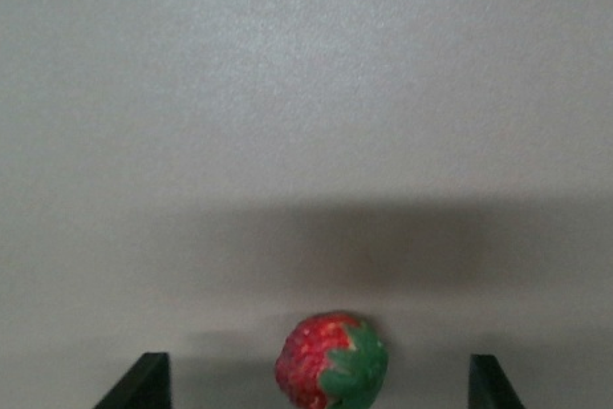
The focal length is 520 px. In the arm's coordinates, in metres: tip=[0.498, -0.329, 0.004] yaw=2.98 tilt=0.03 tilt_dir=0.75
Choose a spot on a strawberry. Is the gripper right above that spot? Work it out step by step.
Strawberry: pixel (332, 361)
Going straight down, the gripper lands at: (320, 366)
Error right in the picture ~ 0.004 m
Error up in the picture ~ 0.007 m
Picture right, in the arm's axes = (cos(yaw), sin(yaw)) = (cos(2.98), sin(2.98)) = (-0.987, 0.161)
Picture up, in the arm's axes = (-sin(yaw), cos(yaw)) = (-0.161, -0.987)
Move = error right * picture right + error up * picture up = 0.004 * (-0.987, 0.161) + 0.007 * (-0.161, -0.987) = (-0.005, -0.006) m
Target = tip + move = (0.498, -0.329) + (-0.005, -0.006) = (0.493, -0.335) m
Distance to move = sqrt((-0.005)**2 + (-0.006)**2) = 0.008 m
Lined up (within 0.02 m)? 0.008 < 0.02, so yes
